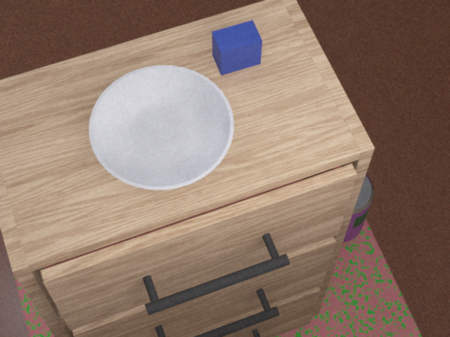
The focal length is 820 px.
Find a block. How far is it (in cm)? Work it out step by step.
Pixel: (236, 47)
Edge pixels: (230, 26), (243, 68)
Size in the image = sqrt((243 - 230)^2 + (68 - 26)^2) = 44 px
True size ≈ 4.2 cm
Depth = focal length * true size / size in the image = 820 * 4.2 / 44 = 78.3 cm
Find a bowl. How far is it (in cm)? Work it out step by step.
Pixel: (161, 127)
Edge pixels: (88, 127), (233, 127)
Size in the image = 233 - 88 = 145 px
True size ≈ 12.5 cm
Depth = focal length * true size / size in the image = 820 * 12.5 / 145 = 70.7 cm
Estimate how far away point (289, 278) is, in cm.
93.4
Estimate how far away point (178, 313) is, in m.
0.896
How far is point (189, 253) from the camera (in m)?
0.757
